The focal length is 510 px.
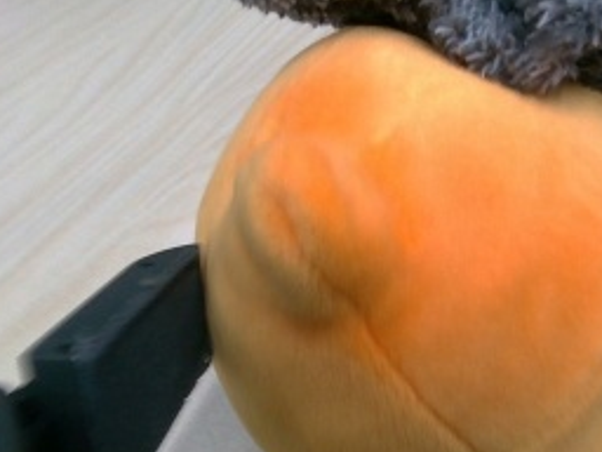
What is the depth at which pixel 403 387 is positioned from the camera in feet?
0.229

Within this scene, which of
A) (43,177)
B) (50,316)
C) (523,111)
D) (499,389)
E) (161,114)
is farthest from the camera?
(161,114)

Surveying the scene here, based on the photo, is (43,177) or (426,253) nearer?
(426,253)

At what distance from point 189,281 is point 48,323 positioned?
0.138 meters

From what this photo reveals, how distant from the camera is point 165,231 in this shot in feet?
0.736

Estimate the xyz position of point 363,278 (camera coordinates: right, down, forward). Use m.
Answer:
(0.009, 0.007, 0.070)

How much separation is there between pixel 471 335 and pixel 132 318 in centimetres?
4.6

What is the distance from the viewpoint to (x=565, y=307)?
0.069 meters

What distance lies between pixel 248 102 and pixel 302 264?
0.221m

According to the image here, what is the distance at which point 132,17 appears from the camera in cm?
36.6

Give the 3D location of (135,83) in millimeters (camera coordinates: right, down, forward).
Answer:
(-92, -81, 308)

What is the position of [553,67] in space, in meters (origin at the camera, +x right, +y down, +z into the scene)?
(0.050, -0.032, 0.096)

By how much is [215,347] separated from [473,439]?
4.7cm

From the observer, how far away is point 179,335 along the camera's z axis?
85mm

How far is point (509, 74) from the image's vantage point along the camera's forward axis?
0.316ft

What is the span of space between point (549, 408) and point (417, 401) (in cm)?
1.9

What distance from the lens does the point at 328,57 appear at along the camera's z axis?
87 mm

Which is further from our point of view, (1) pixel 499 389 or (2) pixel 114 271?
(2) pixel 114 271

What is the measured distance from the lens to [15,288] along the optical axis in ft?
0.709

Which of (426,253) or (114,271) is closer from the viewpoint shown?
(426,253)

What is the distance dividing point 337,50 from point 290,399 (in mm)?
58

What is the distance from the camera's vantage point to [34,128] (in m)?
0.290

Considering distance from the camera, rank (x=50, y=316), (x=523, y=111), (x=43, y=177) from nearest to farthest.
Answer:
(x=523, y=111) < (x=50, y=316) < (x=43, y=177)
